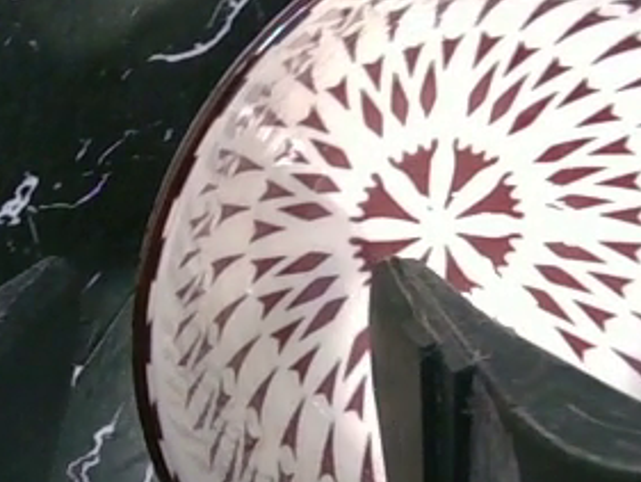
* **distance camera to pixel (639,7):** 13.4 centimeters
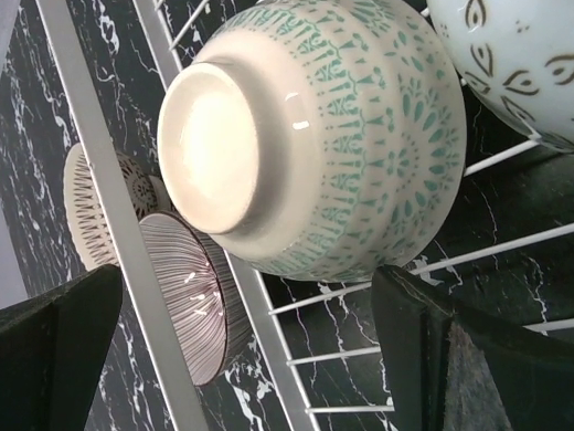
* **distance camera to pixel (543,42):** 8.4 centimeters
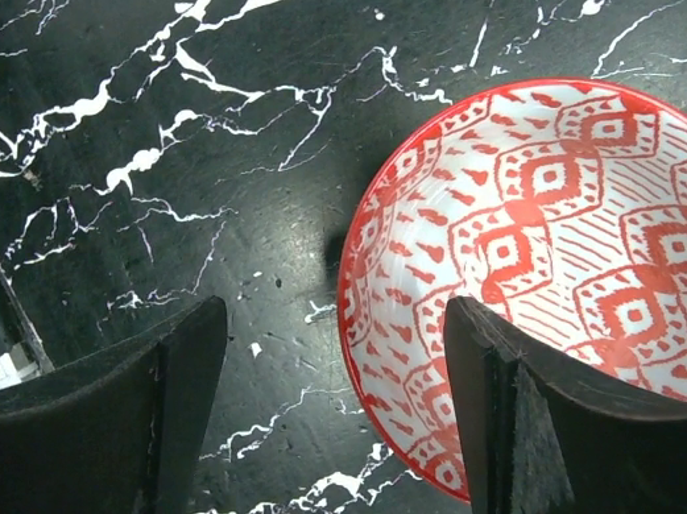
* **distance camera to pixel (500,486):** 9.7 centimeters
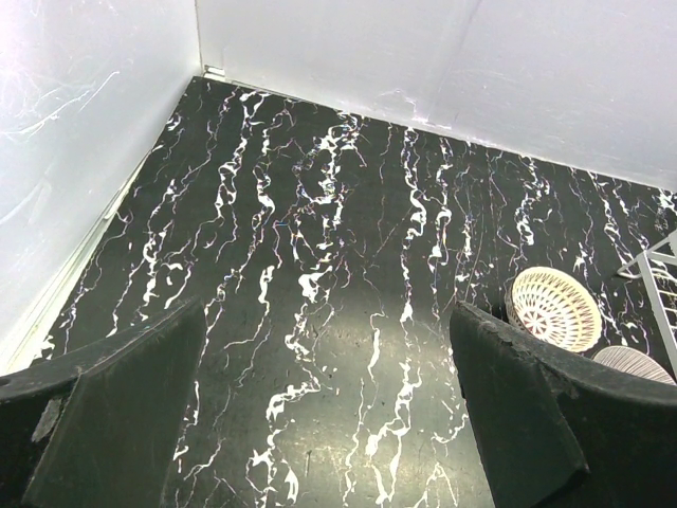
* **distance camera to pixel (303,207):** 57.1 centimeters
